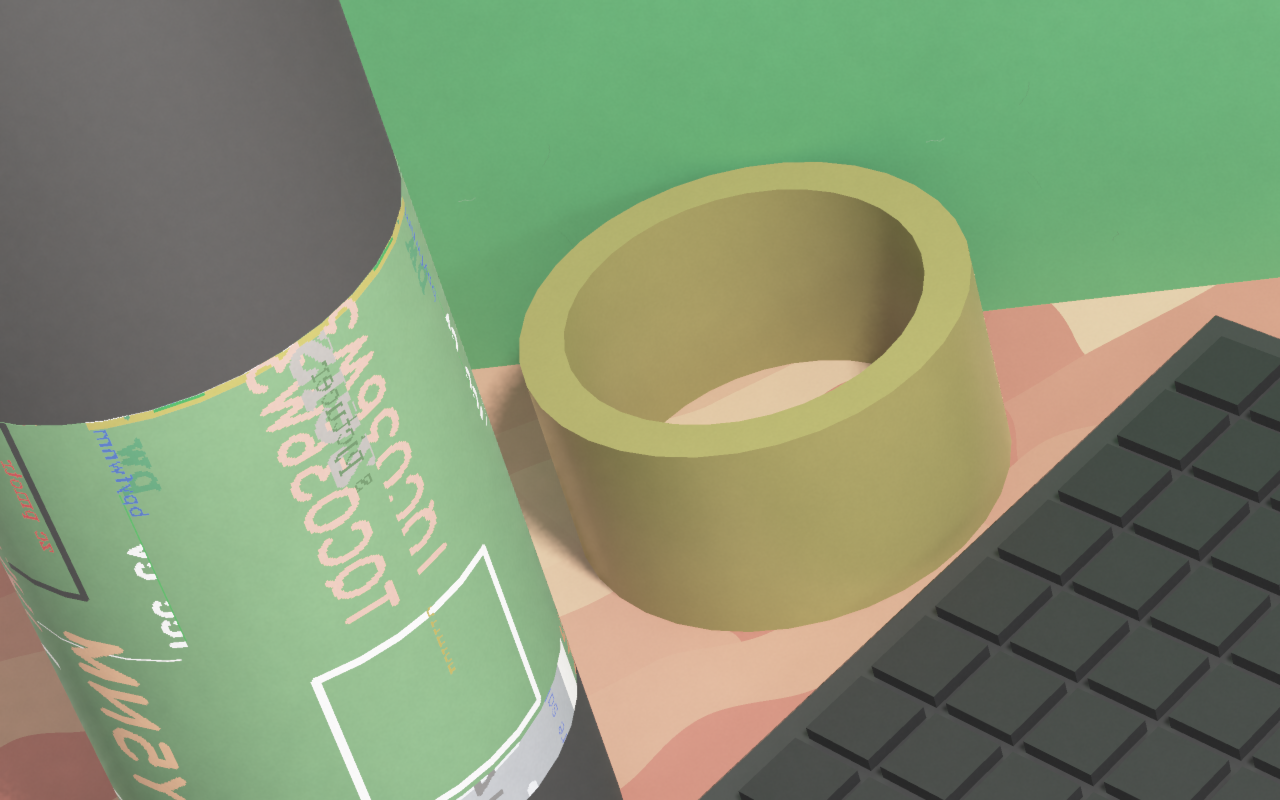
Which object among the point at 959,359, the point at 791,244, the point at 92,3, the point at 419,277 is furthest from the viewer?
the point at 791,244

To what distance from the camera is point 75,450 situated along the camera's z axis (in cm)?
51.8

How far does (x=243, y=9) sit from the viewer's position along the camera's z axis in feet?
1.604

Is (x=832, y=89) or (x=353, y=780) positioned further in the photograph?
(x=832, y=89)

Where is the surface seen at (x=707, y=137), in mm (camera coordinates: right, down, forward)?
(15, -57, 709)

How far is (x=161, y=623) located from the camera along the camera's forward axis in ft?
1.775

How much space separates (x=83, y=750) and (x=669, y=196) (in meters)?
0.172

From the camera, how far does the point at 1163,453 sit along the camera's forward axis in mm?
655

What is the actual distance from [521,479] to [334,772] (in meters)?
0.171

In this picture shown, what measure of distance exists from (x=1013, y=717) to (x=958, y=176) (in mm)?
145

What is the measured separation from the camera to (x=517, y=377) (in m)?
0.754

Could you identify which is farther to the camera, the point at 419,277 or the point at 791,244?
the point at 791,244

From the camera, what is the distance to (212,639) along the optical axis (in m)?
0.542

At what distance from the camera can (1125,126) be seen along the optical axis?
694 millimetres

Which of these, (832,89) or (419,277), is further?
(832,89)

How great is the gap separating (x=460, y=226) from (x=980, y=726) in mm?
188

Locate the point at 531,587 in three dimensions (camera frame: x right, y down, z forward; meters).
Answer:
(-0.019, 0.034, 0.588)

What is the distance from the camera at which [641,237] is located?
0.703m

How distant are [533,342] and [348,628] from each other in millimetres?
146

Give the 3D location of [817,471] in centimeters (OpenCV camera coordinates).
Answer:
(3.5, 1.4, 64.4)

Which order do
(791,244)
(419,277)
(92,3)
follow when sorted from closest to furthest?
(92,3) < (419,277) < (791,244)

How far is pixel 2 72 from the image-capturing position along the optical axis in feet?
1.549

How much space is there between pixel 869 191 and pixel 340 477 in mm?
197
